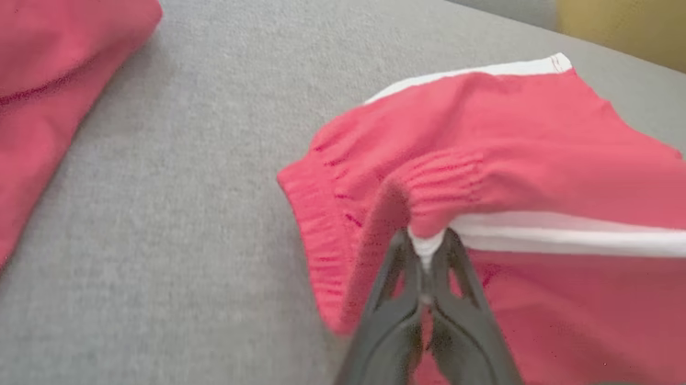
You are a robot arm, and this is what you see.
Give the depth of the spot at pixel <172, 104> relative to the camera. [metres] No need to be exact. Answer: around 0.24 metres
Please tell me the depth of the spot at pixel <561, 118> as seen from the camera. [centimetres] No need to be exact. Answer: around 31 centimetres
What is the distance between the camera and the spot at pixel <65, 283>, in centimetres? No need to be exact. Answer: around 18 centimetres
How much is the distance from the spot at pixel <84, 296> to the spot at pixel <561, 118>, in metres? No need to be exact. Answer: around 0.30 metres
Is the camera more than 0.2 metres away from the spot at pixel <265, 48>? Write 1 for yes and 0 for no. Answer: 1
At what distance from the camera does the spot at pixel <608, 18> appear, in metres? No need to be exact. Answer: around 0.64 metres
